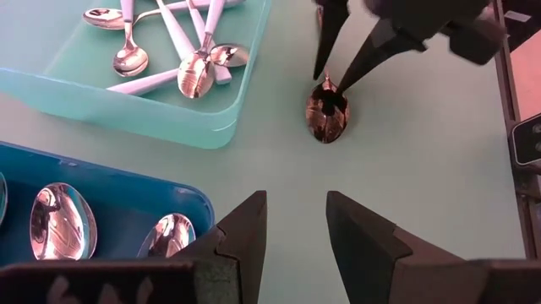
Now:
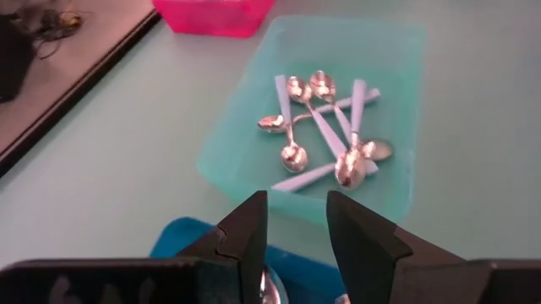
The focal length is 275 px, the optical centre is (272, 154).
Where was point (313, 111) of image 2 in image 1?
[162, 7]
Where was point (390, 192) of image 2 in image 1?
[241, 101]
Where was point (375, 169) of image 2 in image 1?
[228, 76]
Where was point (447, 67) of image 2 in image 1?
out of view
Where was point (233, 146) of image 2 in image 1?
[49, 43]
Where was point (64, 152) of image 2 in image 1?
out of view
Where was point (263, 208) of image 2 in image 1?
on the gripper
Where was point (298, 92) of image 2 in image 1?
out of view
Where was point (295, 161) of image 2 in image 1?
[129, 63]
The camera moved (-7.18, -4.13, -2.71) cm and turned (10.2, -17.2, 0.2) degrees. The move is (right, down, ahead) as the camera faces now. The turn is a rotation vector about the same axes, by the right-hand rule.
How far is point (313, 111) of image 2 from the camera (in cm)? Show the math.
In image 1: (162, 7)
Lens distortion: small
Corrected for the turn = (162, 7) rotated by (-10.2, 17.2, -0.2) degrees = (254, 73)
Shift in x = 254 − 313 = -59 px
Pixels from centre = 254 − 272 = -18 px
Depth = (focal length × move right − pixels from centre × move ahead) ÷ shift = (275 × (-7.18) − (-18) × (-2.71)) ÷ (-59) = (-1974.5 − 48.78) ÷ (-59) = -2023.28 ÷ (-59) = 34.3 cm
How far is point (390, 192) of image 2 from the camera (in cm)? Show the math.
In image 1: (241, 101)
Lens distortion: small
Corrected for the turn = (241, 101) rotated by (-10.2, 17.2, -0.2) degrees = (324, 151)
Shift in x = 324 − 390 = -66 px
Pixels from centre = 324 − 272 = 52 px
Depth = (focal length × move right − pixels from centre × move ahead) ÷ shift = (275 × (-7.18) − 52 × (-2.71)) ÷ (-66) = (-1974.5 − (-140.92)) ÷ (-66) = -1833.58 ÷ (-66) = 27.8 cm
